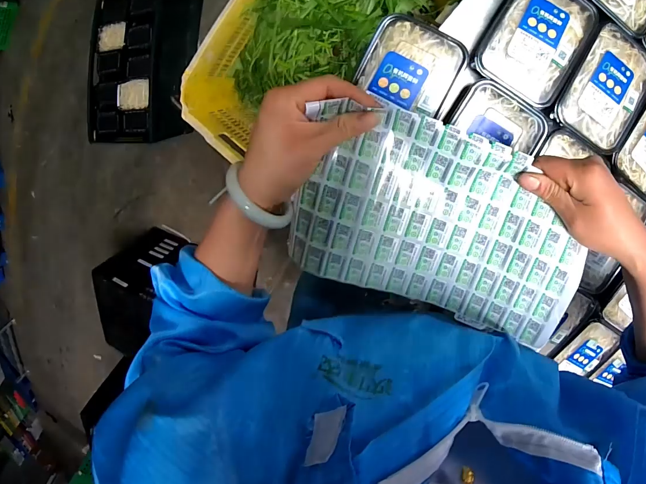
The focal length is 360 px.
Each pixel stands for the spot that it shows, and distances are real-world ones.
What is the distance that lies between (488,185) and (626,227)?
125 mm

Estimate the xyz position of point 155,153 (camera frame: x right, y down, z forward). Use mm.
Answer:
(-704, -327, 1311)

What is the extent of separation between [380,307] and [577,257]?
32.7cm

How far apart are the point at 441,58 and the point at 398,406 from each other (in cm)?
39.1

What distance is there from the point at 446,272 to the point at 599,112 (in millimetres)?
325

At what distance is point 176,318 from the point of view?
1.029 ft

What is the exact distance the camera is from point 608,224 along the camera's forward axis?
20.7cm

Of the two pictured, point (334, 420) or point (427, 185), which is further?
point (427, 185)

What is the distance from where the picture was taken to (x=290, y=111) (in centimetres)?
25.6

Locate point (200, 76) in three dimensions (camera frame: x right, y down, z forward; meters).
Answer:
(-0.311, -0.370, 0.747)

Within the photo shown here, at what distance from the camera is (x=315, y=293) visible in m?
0.620

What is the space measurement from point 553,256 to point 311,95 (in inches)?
9.52

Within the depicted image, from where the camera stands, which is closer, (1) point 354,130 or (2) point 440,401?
(2) point 440,401

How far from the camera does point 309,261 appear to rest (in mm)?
326

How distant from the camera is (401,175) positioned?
28.8 cm

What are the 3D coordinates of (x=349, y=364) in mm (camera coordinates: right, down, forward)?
(16, 94, 263)

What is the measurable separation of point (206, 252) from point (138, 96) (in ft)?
3.317

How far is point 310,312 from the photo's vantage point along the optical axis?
1.950ft

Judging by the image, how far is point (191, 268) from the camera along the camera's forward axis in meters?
0.329

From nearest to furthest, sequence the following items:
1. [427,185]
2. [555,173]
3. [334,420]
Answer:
[334,420] < [555,173] < [427,185]

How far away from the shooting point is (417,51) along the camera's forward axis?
1.258ft

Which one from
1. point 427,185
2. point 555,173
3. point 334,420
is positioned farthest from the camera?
point 427,185

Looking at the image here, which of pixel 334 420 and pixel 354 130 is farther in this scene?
pixel 354 130
